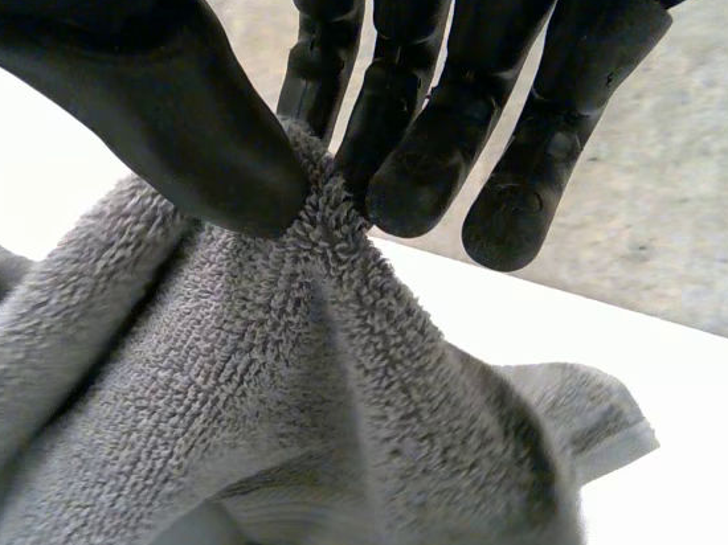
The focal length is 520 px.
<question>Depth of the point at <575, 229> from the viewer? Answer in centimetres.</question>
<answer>Close to 65.3 cm.</answer>
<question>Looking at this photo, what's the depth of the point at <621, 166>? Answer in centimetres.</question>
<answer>Estimated at 61.0 cm.</answer>
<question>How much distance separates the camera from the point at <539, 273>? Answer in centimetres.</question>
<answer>Estimated at 68.9 cm.</answer>
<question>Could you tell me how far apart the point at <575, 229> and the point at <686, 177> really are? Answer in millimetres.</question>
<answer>About 126 mm.</answer>
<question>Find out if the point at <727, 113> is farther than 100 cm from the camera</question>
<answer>No</answer>
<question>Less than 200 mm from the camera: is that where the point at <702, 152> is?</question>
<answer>No</answer>
